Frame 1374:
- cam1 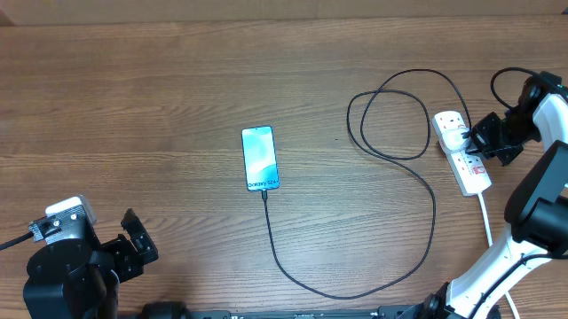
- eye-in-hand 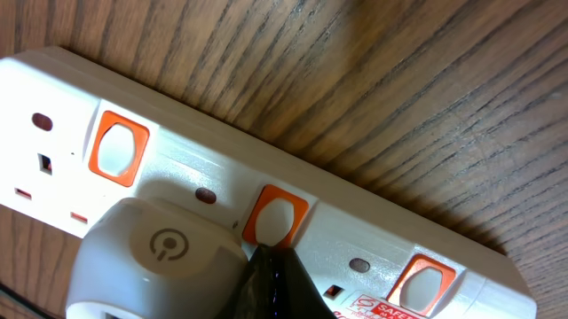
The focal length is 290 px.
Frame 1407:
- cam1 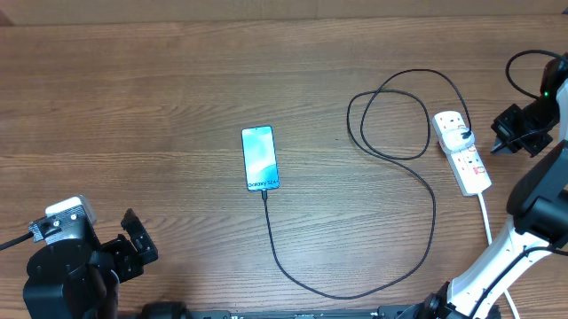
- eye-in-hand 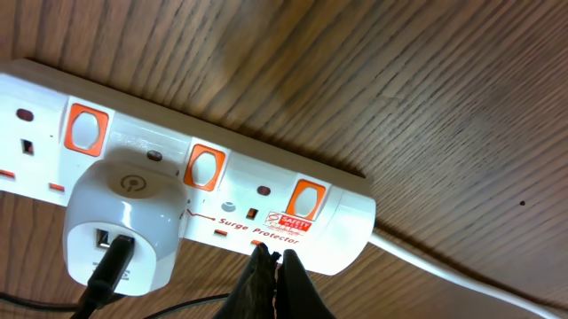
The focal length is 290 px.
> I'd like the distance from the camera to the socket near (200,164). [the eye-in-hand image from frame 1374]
about 9 centimetres
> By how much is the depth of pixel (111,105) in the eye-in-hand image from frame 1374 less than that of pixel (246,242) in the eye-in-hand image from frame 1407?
8 centimetres
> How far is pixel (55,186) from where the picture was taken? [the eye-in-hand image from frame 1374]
about 10 centimetres
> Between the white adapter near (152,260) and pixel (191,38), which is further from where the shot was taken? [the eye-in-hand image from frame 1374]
pixel (191,38)
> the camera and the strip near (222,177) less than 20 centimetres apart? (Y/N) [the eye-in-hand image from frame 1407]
Y
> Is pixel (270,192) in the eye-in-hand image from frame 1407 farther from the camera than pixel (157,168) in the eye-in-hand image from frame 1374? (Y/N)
Y
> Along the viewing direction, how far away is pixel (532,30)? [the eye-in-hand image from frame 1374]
about 7 centimetres
